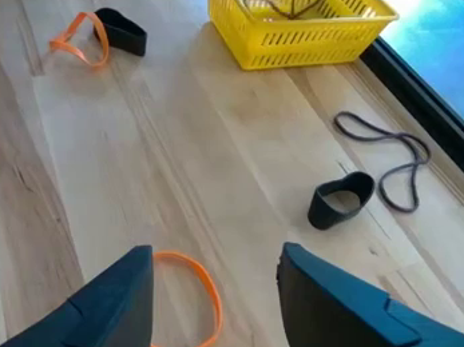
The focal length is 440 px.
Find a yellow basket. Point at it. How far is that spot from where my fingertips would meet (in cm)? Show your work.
Where the fingertips would meet: pixel (223, 263), depth ≈ 10.9 cm
Yellow basket: pixel (272, 42), depth ≈ 36.1 cm
Ahead = object depth - fingertip depth = 36.1 - 10.9 = 25.2 cm
Right of the fingertips ≈ 6.5 cm
Down from the fingertips ≈ -14.1 cm
Straight-line distance = √(ahead² + right² + down²) = √(25.2² + 6.5² + (-14.1)²) = 29.6 cm
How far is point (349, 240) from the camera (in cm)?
29.4
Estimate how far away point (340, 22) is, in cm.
36.5
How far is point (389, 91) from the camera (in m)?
0.409
